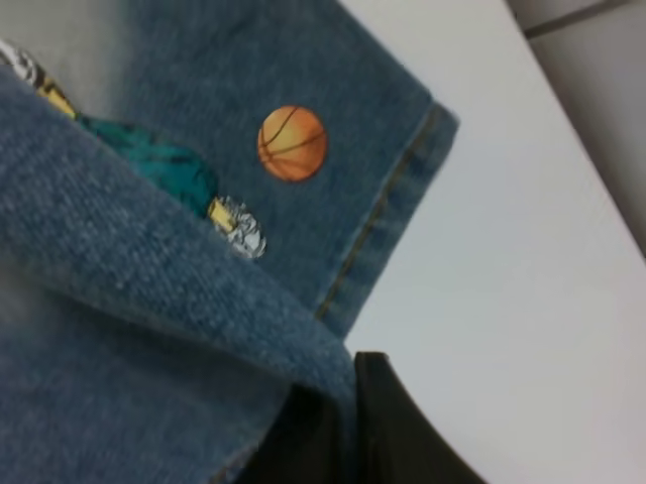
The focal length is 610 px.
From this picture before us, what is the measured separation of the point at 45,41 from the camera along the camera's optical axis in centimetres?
20.7

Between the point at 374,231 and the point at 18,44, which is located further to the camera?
the point at 374,231

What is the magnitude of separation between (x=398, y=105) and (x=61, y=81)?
12.8cm

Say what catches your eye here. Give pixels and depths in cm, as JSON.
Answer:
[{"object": "orange basketball", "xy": [293, 143], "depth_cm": 24.2}]

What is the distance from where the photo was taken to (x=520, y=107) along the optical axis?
0.922 feet

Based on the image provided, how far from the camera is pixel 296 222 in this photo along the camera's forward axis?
0.246m

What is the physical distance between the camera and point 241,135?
235 millimetres

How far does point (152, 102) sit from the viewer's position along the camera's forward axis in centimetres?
22.2

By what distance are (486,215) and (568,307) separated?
0.221 feet

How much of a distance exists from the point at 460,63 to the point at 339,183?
0.250ft

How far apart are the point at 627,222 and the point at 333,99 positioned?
0.178 m

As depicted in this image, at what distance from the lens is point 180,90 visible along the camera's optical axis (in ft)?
0.738

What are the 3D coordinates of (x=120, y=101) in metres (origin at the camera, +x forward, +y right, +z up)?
(0.218, -0.072, 0.050)

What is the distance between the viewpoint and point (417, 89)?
25.8cm

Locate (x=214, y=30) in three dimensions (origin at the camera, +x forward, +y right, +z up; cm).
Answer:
(22.7, -4.1, 7.8)

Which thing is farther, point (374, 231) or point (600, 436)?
point (600, 436)

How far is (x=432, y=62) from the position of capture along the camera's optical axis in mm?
260
